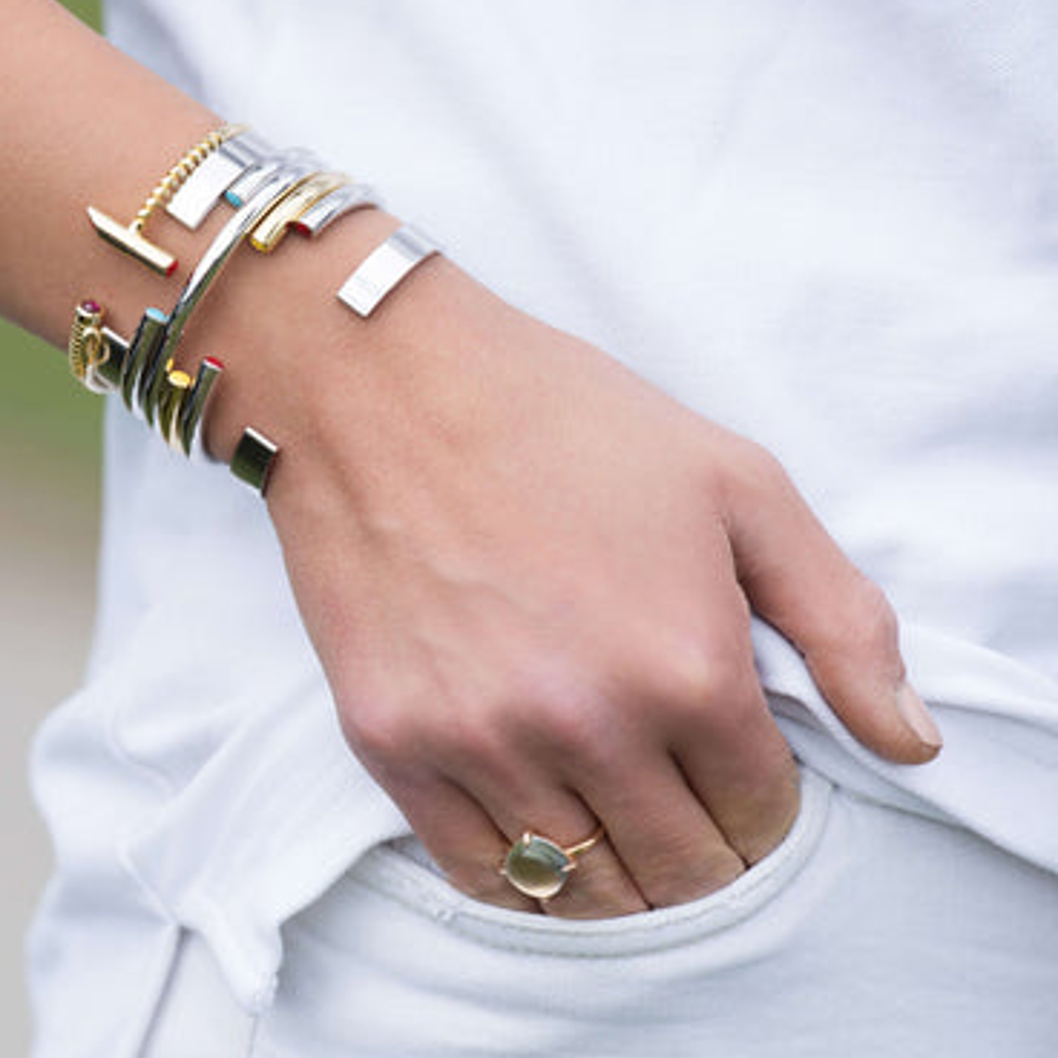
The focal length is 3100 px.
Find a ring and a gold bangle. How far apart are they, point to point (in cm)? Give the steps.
Ring: pixel (544, 863), depth ≈ 53.2 cm
Gold bangle: pixel (153, 202), depth ≈ 54.3 cm
Offset across the image ≈ 13.3 cm
Depth offset = 54.3 - 53.2 = 1.1 cm
Straight-line distance = √(offset across the image² + depth offset²) = √(13.3² + 1.1²) = 13.3 cm
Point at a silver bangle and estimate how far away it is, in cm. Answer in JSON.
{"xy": [386, 268], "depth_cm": 53.8}
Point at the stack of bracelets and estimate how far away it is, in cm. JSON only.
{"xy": [254, 222], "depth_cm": 53.9}
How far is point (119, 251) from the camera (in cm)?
54.5
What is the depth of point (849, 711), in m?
0.527
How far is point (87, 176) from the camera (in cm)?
54.5
